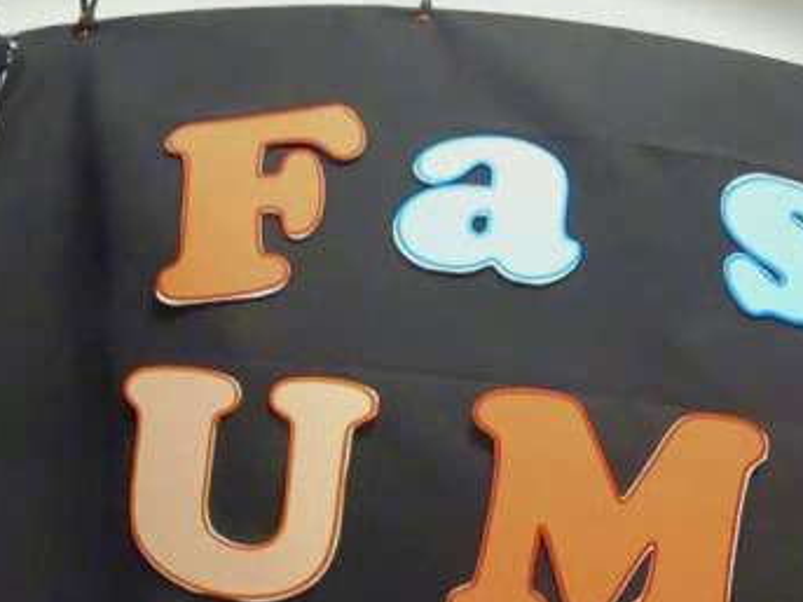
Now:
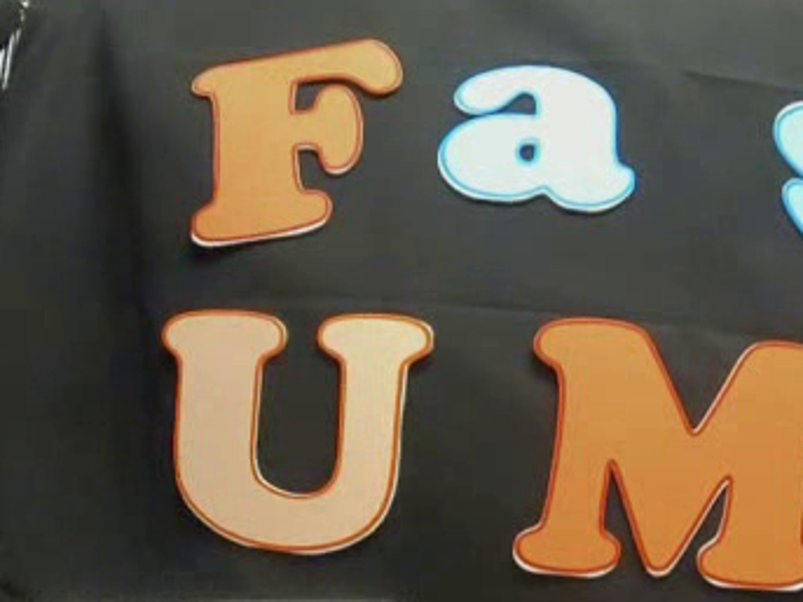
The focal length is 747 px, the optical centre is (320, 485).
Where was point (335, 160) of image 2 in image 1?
[297, 225]
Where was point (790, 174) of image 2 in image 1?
[733, 248]
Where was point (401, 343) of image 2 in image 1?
[348, 407]
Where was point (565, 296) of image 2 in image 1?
[506, 365]
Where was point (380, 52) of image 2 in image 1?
[347, 118]
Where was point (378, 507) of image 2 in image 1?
[319, 561]
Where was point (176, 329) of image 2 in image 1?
[137, 383]
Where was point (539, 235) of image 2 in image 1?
[485, 305]
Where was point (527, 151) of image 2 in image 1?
[480, 222]
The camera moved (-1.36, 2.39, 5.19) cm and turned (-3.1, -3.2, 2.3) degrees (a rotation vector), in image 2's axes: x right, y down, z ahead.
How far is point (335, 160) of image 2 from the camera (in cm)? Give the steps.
Match in image 1: (297, 225)
Lens distortion: too large to triangulate
Depth: about 84.0 cm
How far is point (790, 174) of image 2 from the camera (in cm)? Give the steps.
Match in image 1: (733, 248)
Lens distortion: too large to triangulate
Depth: about 72.8 cm
